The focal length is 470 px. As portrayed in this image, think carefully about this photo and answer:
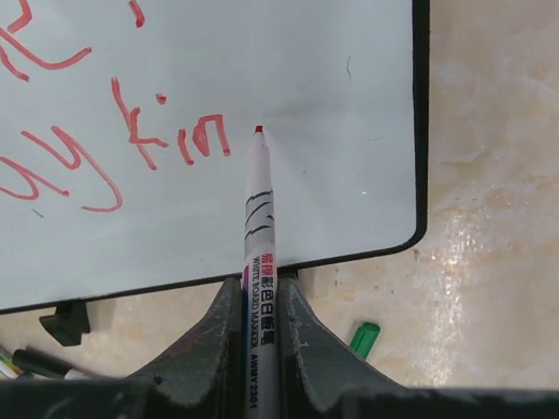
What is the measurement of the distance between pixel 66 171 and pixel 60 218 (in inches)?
1.40

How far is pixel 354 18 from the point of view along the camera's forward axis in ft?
0.547

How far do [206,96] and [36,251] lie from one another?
0.475 ft

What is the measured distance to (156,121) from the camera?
0.196 metres

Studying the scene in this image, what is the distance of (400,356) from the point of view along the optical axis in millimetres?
289

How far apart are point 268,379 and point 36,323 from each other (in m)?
0.291

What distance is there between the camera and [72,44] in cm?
16.9

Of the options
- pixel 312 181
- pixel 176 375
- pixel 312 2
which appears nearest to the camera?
pixel 176 375

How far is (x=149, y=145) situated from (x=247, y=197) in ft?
0.234

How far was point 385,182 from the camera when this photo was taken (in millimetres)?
228

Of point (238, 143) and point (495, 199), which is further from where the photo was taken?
point (495, 199)

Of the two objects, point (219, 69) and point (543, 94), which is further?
point (543, 94)

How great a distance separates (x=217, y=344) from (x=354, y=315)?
0.217 m

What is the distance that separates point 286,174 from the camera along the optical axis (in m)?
0.222

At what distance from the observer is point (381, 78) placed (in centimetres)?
18.5

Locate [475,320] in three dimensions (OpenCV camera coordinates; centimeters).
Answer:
(12.0, 6.8, 28.1)

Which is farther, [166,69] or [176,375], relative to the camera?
[166,69]

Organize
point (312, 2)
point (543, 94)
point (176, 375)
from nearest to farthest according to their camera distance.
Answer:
1. point (176, 375)
2. point (312, 2)
3. point (543, 94)

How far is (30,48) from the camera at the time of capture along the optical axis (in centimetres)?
17.0

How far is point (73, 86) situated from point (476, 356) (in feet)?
0.866

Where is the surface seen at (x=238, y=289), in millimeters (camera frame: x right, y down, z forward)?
(-11, 22, 125)

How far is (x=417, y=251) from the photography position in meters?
0.286

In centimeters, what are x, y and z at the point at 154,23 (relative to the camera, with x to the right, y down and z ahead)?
(-4.4, -6.6, 16.5)
